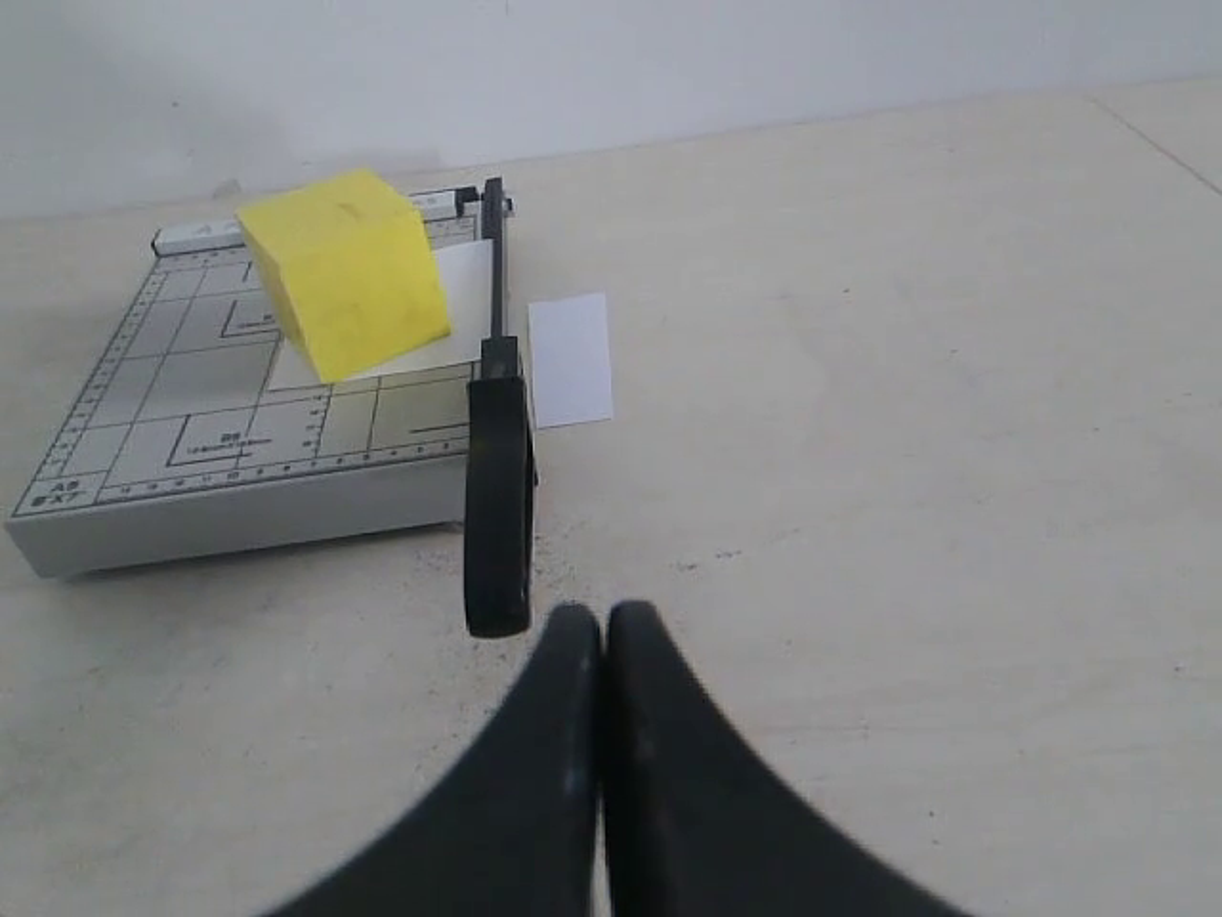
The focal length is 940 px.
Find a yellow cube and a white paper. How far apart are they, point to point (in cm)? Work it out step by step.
Yellow cube: at (346, 262), depth ~ 37.3 cm
White paper: at (569, 348), depth ~ 46.4 cm
Offset across the image ~ 8.9 cm
Depth offset = 46.4 - 37.3 = 9.1 cm
Total distance = sqrt(offset across the image**2 + depth offset**2) = sqrt(8.9**2 + 9.1**2) = 12.7 cm
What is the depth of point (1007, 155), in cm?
57.5
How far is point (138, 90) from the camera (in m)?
0.607
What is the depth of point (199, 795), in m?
0.294
